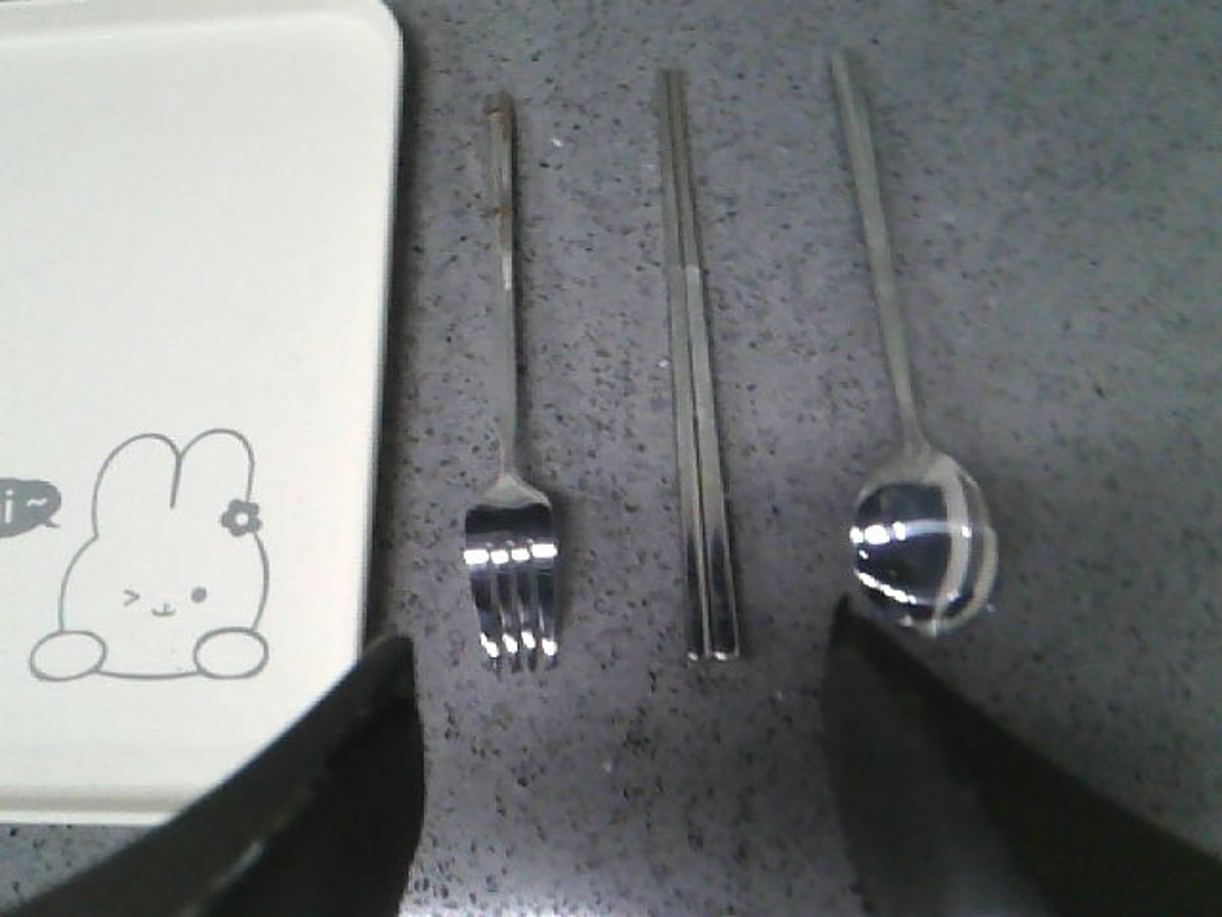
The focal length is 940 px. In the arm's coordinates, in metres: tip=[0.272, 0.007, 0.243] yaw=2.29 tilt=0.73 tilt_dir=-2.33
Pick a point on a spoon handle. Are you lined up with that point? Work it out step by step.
Spoon handle: at (846, 67)
Spot straight below the gripper: (674, 750)
Error right in the image ≈ 0.065 m
Error up in the image ≈ 0.208 m
Image right, in the arm's axes = (cos(yaw), sin(yaw)) = (cos(2.29), sin(2.29)) = (-0.659, 0.752)
Image up, in the arm's axes = (-sin(yaw), cos(yaw)) = (-0.752, -0.659)
Move = error right * image right + error up * image up = 0.065 * (-0.659, 0.752) + 0.208 * (-0.752, -0.659) = (-0.199, -0.088) m
Target = tip + move = (0.272, 0.007) + (-0.199, -0.088) = (0.073, -0.081) m
Distance to move = sqrt((-0.199)^2 + (-0.088)^2) = 0.218 m
Lined up (within 0.02 m)? 0.218 >= 0.02, so no
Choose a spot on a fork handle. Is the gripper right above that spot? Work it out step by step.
Fork handle: at (503, 381)
Spot straight below the gripper: (674, 750)
Error right in the image ≈ -0.046 m
Error up in the image ≈ 0.105 m
Image right, in the arm's axes = (cos(yaw), sin(yaw)) = (cos(2.29), sin(2.29)) = (-0.659, 0.752)
Image up, in the arm's axes = (-sin(yaw), cos(yaw)) = (-0.752, -0.659)
Move = error right * image right + error up * image up = -0.046 * (-0.659, 0.752) + 0.105 * (-0.752, -0.659) = (-0.049, -0.104) m
Target = tip + move = (0.272, 0.007) + (-0.049, -0.104) = (0.223, -0.097) m
Distance to move = sqrt((-0.049)^2 + (-0.104)^2) = 0.115 m
Lined up (within 0.02 m)? 0.115 >= 0.02, so no
